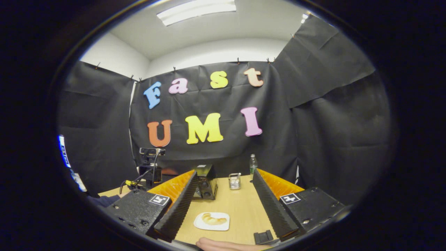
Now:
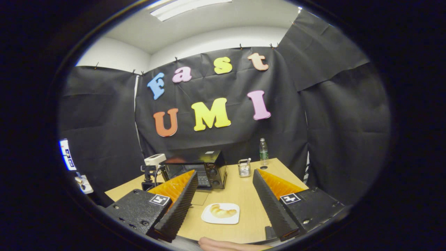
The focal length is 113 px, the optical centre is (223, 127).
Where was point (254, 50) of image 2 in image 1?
[250, 64]
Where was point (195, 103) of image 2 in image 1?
[189, 116]
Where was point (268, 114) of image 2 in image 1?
[259, 131]
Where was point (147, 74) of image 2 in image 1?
[145, 81]
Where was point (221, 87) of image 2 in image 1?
[216, 102]
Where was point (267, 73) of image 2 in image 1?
[261, 90]
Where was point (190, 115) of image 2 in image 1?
[183, 128]
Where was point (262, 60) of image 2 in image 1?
[257, 75]
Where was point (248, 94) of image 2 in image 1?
[241, 111]
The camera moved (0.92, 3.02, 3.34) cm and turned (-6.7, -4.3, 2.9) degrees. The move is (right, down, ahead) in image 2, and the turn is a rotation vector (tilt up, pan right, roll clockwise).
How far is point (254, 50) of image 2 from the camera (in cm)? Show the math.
In image 1: (250, 64)
Lens distortion: too large to triangulate
Estimated depth ~ 100.3 cm
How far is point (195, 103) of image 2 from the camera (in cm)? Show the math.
In image 1: (189, 116)
Lens distortion: small
Corrected for the turn = (189, 116) rotated by (6.7, 4.3, -2.9) degrees = (197, 104)
Parallax in x = 197 - 195 = 2 px, too small to triangulate
Estimated depth ~ 108.0 cm
